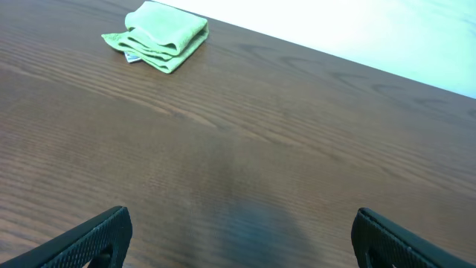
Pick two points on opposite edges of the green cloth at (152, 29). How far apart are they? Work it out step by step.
Real size ≈ 12.4 cm
Opposite edges: (126, 17), (194, 50)
Size in the image = √((194 − 126)² + (50 − 17)²) = 76 px
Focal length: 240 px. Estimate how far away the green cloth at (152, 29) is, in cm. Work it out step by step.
Depth = focal length × real size ÷ size in the image = 240 × 12.4 ÷ 76 = 39.2 cm
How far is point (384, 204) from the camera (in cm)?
29.6
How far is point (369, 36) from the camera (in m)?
0.557
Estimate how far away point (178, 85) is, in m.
0.360
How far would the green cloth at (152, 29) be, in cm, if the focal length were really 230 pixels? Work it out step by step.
Depth = focal length × real size ÷ size in the image = 230 × 12.4 ÷ 76 = 37.5 cm
